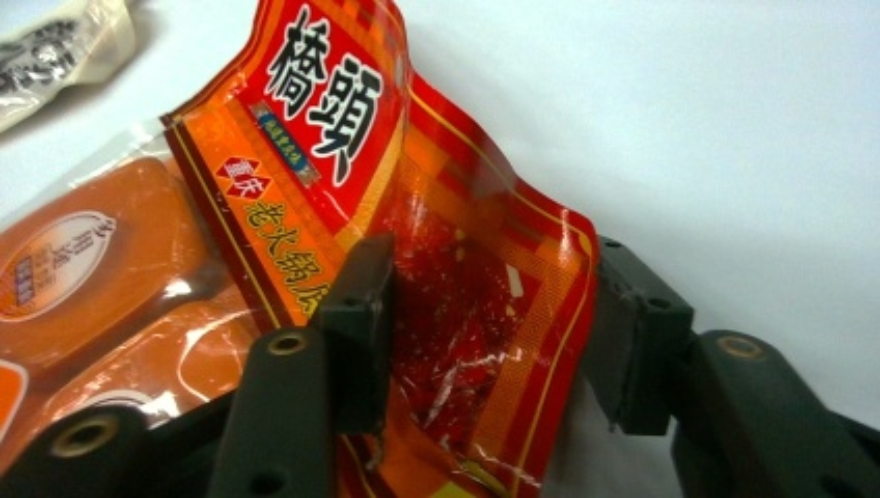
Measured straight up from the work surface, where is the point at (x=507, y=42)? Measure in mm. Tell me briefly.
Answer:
Its height is 0 mm.
